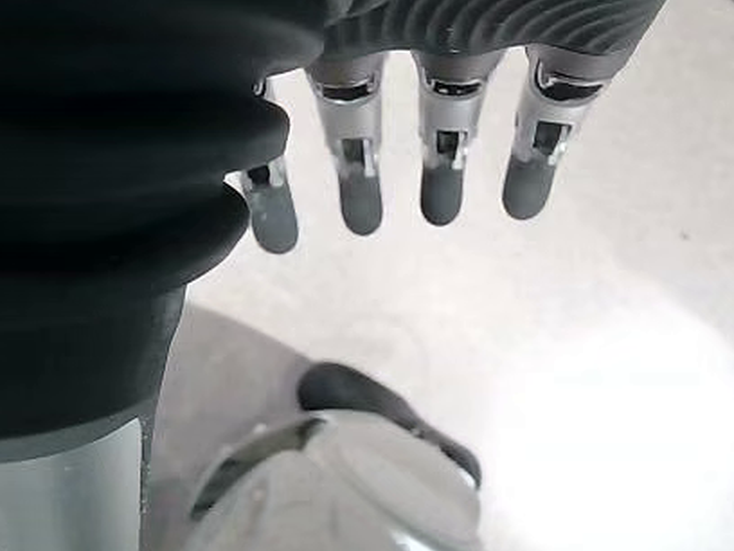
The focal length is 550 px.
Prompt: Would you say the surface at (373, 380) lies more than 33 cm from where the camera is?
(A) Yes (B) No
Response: A

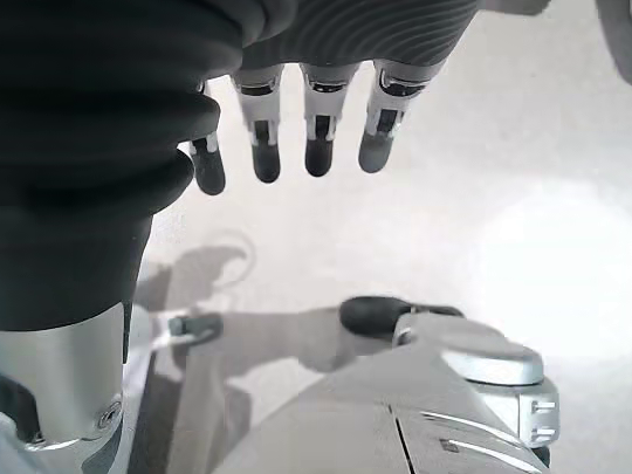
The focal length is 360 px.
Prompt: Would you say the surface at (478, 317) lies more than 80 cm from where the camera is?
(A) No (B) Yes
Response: A

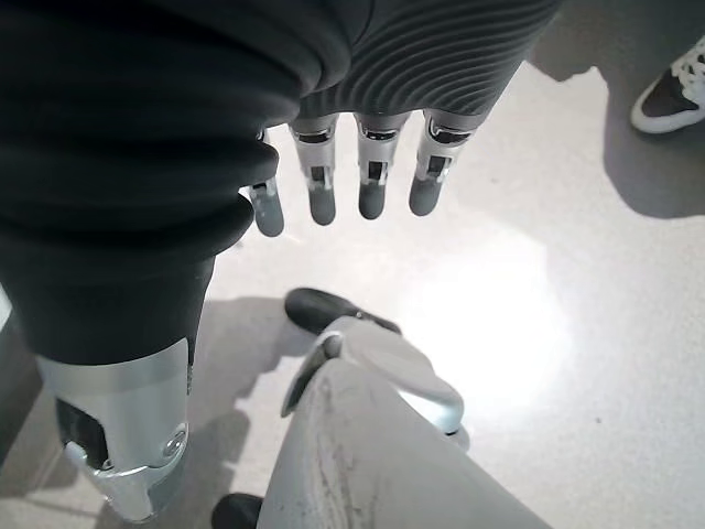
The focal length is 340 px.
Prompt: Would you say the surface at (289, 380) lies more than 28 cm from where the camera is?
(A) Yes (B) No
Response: A

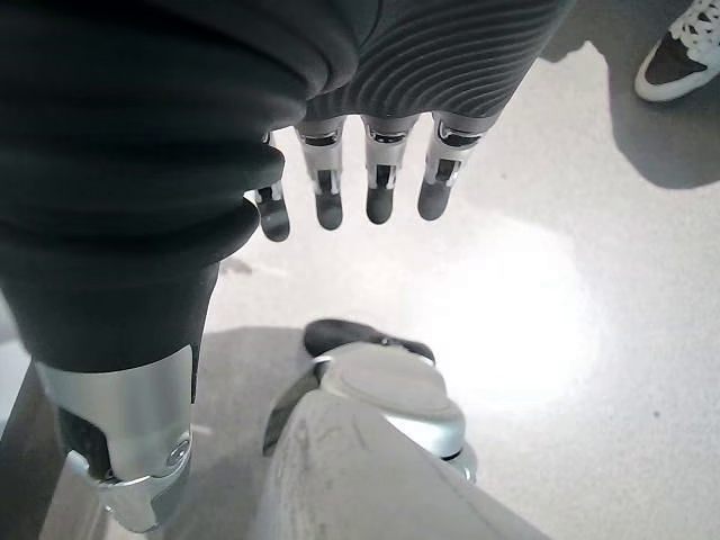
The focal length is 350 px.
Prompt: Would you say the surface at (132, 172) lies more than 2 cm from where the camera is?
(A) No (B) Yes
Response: B

